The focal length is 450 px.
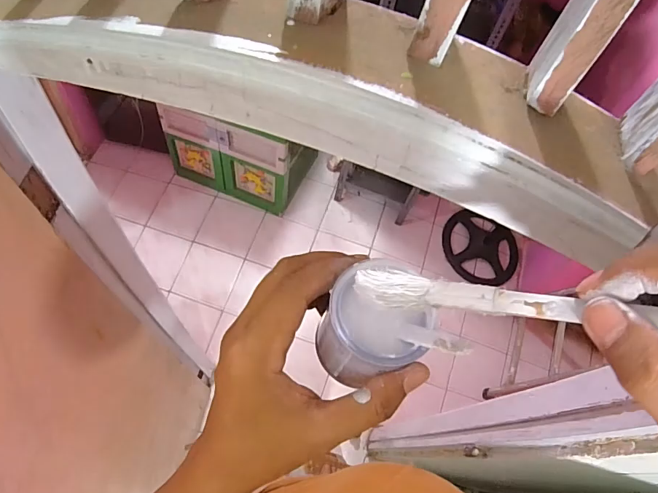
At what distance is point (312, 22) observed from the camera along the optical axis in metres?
0.222

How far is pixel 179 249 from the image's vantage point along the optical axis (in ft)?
7.610

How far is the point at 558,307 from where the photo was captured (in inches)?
6.02

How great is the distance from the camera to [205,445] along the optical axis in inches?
9.30

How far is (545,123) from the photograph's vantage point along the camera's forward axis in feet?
0.716

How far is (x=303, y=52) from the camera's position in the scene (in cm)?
21.2

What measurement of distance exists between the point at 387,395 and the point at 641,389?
0.414 ft

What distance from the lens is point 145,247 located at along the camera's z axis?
88.09 inches

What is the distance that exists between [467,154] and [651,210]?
4.50 inches

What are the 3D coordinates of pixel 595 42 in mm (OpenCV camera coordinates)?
(122, -100, 166)

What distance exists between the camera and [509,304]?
0.163 metres

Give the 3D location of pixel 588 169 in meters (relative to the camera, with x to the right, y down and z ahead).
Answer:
(0.137, -0.046, 0.209)

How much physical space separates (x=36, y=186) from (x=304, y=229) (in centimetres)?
201.3

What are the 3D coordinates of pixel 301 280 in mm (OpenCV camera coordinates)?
(-14, 17, 228)

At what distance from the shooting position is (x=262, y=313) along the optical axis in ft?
0.731
